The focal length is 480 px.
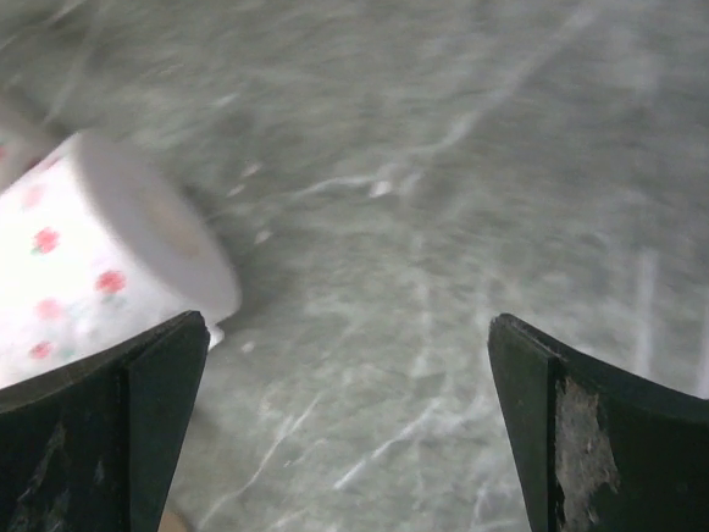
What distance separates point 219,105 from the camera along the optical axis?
29.1 cm

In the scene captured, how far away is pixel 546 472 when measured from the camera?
10.5cm

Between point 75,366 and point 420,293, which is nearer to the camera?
point 75,366

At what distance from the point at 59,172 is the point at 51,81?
0.150m

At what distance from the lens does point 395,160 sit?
27.9 centimetres

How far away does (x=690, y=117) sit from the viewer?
0.846ft

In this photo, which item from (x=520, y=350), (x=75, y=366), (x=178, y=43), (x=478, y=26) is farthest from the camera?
(x=178, y=43)

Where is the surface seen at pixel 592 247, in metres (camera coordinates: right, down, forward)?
(0.134, -0.011, 0.266)

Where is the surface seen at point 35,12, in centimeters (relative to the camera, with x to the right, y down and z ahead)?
(-20.2, -16.1, 30.5)

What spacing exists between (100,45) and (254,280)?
177 mm

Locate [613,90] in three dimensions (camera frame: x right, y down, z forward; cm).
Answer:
(14.5, -9.8, 26.3)

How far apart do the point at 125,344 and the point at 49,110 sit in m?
0.267

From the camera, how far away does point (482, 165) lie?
10.72 inches

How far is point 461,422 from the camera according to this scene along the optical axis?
0.277m

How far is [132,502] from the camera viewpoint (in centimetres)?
10.1

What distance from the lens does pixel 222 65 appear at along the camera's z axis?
290 mm

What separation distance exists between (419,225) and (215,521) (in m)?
0.220

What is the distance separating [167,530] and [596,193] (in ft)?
1.038

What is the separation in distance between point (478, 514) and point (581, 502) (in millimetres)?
214

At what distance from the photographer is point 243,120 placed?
0.950 feet

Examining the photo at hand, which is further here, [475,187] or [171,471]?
[475,187]

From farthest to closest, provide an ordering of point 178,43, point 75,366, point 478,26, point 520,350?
point 178,43, point 478,26, point 520,350, point 75,366
